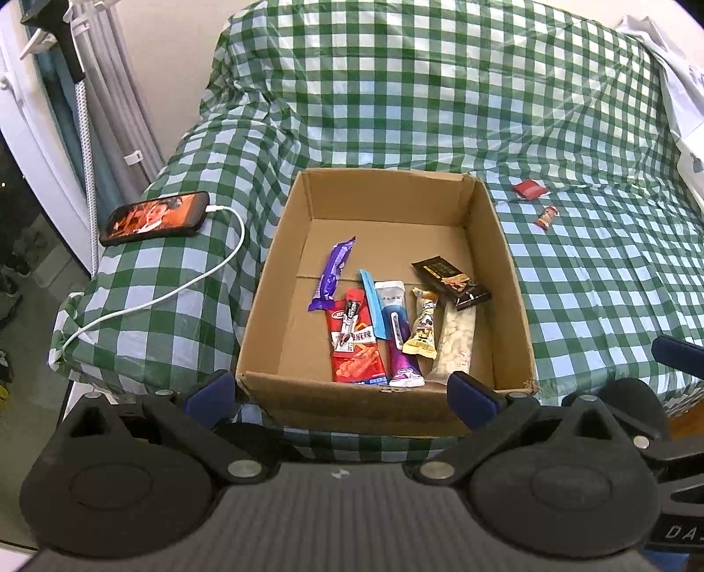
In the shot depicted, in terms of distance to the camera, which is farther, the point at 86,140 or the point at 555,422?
the point at 86,140

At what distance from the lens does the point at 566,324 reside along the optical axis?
414 mm

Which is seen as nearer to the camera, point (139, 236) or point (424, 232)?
point (139, 236)

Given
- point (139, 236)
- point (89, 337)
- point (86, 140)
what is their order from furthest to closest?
point (86, 140)
point (139, 236)
point (89, 337)

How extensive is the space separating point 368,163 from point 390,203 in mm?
245

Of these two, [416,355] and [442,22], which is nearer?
[416,355]

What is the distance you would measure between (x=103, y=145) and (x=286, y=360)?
74.8 cm

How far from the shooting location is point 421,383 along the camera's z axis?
35.2 cm

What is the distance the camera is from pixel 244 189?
483mm

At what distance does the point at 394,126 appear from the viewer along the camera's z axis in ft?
2.210

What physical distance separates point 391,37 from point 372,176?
390 millimetres

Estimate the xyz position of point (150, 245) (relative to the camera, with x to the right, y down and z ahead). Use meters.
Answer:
(-0.237, -0.059, 0.351)

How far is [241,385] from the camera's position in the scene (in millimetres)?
283

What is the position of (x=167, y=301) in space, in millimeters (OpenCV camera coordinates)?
(-188, 9, 316)

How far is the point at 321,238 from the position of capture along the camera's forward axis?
522 mm

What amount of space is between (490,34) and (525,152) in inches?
11.89

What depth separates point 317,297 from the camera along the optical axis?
441 millimetres

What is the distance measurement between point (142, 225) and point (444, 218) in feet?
1.497

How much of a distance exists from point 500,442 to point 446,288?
351mm

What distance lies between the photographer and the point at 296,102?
64.1 centimetres

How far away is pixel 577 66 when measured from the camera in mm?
506

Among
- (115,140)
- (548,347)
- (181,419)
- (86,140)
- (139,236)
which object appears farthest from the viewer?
(115,140)

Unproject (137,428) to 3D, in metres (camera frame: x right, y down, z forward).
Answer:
(-0.062, 0.041, 0.079)
